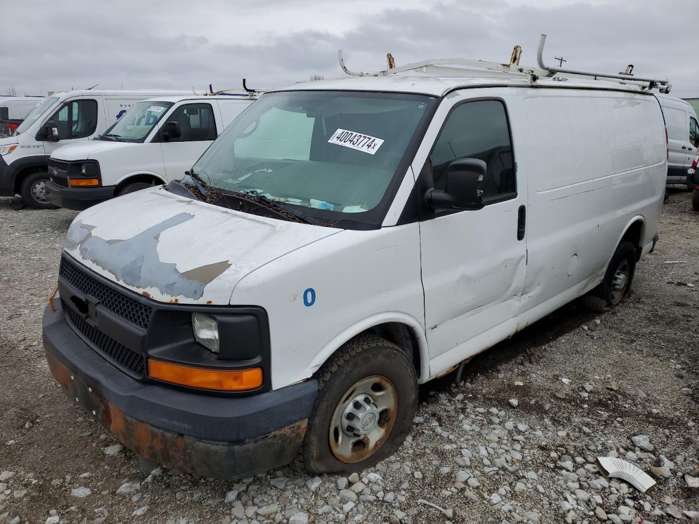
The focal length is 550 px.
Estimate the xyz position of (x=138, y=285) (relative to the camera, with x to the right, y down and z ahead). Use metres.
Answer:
(-0.94, 0.10, 2.47)

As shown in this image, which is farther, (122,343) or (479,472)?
(479,472)

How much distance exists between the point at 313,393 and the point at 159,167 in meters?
6.93

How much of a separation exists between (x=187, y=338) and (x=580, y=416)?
8.65 feet

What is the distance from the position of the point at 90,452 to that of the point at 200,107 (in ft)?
22.7

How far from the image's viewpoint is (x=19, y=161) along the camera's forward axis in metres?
10.3

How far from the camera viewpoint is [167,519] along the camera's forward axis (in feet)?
8.89

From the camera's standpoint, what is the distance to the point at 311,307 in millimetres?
2473

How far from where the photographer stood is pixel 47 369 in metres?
4.17

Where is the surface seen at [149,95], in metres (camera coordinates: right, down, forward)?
(-3.81, -3.19, 10.60)

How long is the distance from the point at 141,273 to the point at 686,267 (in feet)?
22.5

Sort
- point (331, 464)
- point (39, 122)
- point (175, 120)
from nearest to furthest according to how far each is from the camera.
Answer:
point (331, 464), point (175, 120), point (39, 122)

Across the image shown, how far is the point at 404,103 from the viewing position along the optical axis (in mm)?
3145

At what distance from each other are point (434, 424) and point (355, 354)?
109 centimetres

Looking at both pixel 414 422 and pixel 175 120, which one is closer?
pixel 414 422

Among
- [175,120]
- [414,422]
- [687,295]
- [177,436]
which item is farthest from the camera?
[175,120]

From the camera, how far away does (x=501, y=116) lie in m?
3.48

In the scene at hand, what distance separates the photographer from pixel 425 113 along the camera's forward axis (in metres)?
3.05

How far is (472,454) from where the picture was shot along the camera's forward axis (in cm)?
322

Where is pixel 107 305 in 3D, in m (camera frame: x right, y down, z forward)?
(-1.17, 0.21, 2.68)

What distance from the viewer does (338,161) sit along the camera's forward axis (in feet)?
10.1

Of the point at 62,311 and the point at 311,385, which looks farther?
the point at 62,311

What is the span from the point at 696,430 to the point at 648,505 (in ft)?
3.03
